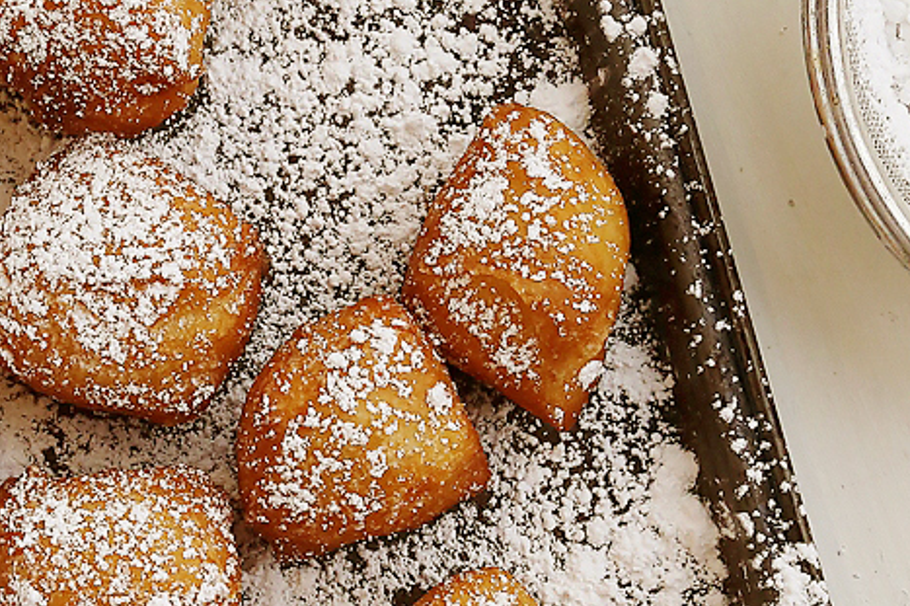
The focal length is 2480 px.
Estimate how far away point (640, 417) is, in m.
0.49
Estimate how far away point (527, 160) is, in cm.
46.2
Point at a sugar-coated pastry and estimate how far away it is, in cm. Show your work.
Location: (525, 264)
Edges: (521, 104), (527, 412)
Apparent size = √((527 - 521)² + (412 - 104)²) = 308 px
Actual size ≈ 5.8 cm
Depth = focal length · actual size / apparent size = 2480 · 5.8 / 308 = 46.7 cm
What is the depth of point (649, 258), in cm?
48.6
